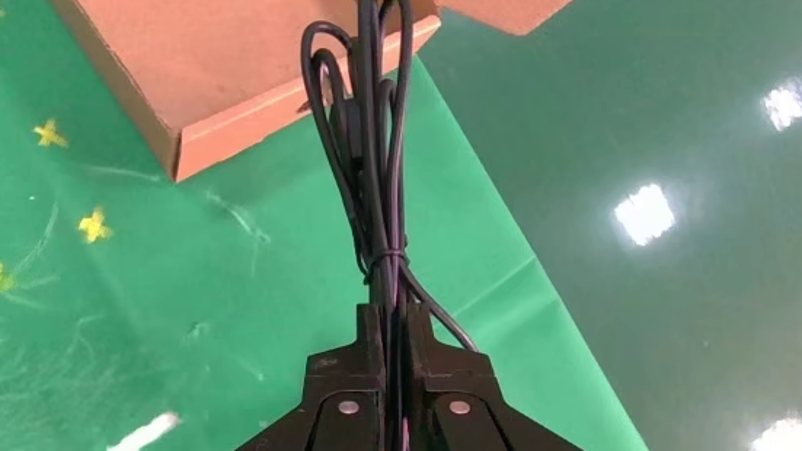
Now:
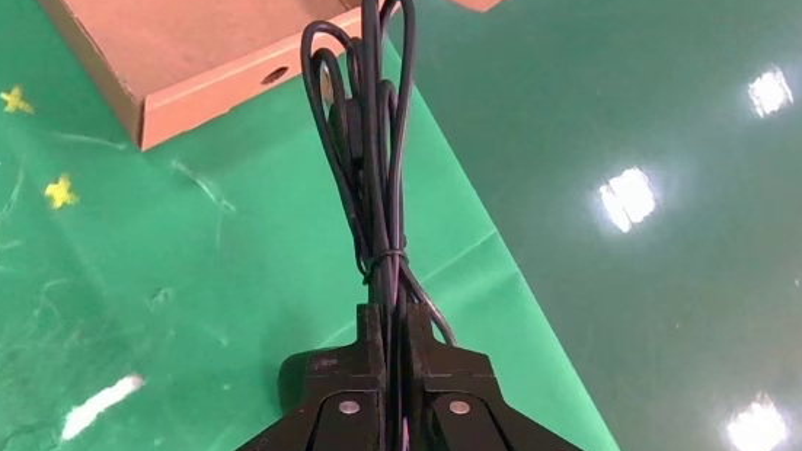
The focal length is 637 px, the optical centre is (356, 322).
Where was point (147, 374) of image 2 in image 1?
[183, 412]
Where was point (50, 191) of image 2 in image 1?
[84, 225]
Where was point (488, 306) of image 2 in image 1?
[530, 334]
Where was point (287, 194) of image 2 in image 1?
[322, 223]
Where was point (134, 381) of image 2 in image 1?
[170, 419]
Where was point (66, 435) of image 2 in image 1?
out of view
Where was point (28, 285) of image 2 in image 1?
[62, 322]
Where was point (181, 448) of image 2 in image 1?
out of view
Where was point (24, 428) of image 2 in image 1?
out of view
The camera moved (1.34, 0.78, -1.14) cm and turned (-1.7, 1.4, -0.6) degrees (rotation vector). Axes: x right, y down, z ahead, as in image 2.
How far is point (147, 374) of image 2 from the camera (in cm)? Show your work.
In image 1: (183, 412)
Lens distortion: small
Without the rotation = (183, 412) rotated by (1.7, -1.4, 0.6) degrees = (166, 391)
Parallax in x = 166 - 147 = 19 px
Pixels from centre = 166 - 356 = -190 px
Depth = (focal length × move right - pixels from centre × move ahead) / parallax = (637 × 1.34 - (-190) × (-1.14)) / 19 = (853.58 - 216.6) / 19 = 636.98 / 19 = 33.5 cm
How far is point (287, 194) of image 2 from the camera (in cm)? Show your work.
In image 1: (322, 223)
Lens distortion: small
Without the rotation = (322, 223) rotated by (1.7, -1.4, 0.6) degrees = (307, 203)
Parallax in x = 307 - 287 = 20 px
Pixels from centre = 307 - 356 = -49 px
Depth = (focal length × move right - pixels from centre × move ahead) / parallax = (637 × 1.34 - (-49) × (-1.14)) / 20 = (853.58 - 55.86) / 20 = 797.72 / 20 = 39.9 cm
